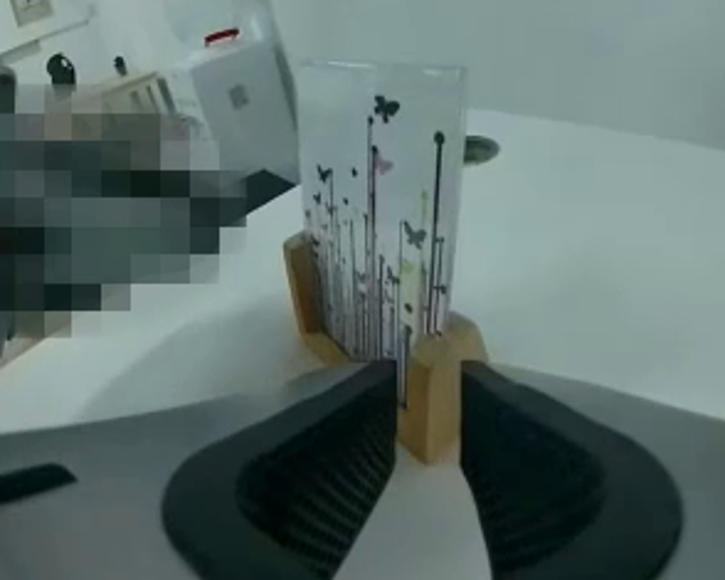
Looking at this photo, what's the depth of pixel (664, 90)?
36.8 centimeters
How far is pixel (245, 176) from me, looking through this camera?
112.6 centimeters
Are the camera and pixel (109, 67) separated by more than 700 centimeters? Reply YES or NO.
NO
